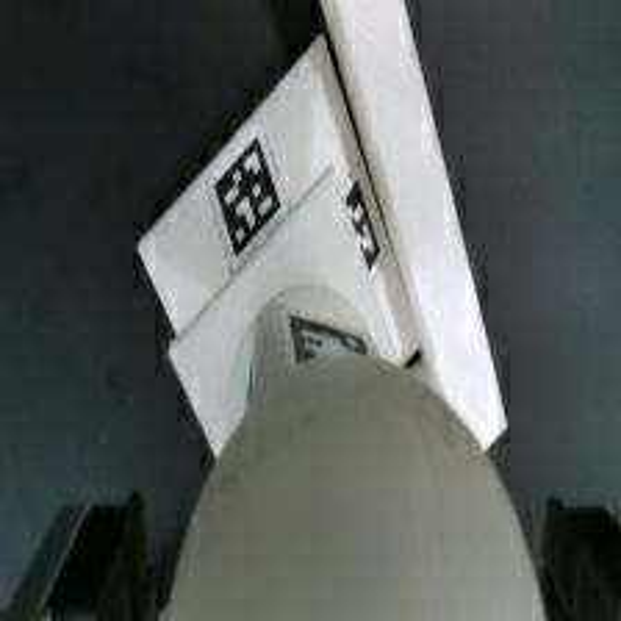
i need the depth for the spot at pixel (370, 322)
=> 128 mm
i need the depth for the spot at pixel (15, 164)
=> 167 mm
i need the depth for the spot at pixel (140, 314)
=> 182 mm
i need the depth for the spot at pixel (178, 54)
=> 168 mm
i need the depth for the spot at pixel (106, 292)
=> 179 mm
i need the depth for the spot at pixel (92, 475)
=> 191 mm
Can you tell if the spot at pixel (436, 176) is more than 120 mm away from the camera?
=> Yep
